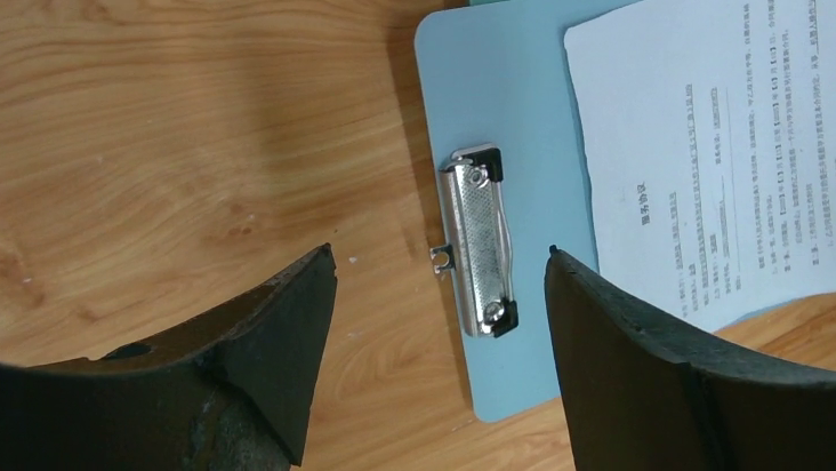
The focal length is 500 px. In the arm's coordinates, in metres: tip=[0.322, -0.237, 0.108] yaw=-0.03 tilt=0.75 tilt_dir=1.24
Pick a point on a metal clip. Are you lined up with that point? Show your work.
Metal clip: pixel (479, 241)
Going straight down, the gripper lands at: (386, 202)
Offset right in the picture ~ 0.042 m
Offset up in the picture ~ -0.018 m
Picture right, in the arm's axes = (cos(yaw), sin(yaw)) = (cos(-0.03), sin(-0.03)) = (1.000, -0.030)
Picture up, in the arm's axes = (-sin(yaw), cos(yaw)) = (0.030, 1.000)
Move = offset right * picture right + offset up * picture up = 0.042 * (1.000, -0.030) + (-0.018) * (0.030, 1.000) = (0.041, -0.019) m
New position = tip + move = (0.322, -0.237) + (0.041, -0.019) = (0.363, -0.256) m
Distance to move = sqrt(0.041**2 + (-0.019)**2) = 0.045 m
Lined up (within 0.02 m)? 0.045 >= 0.02, so no
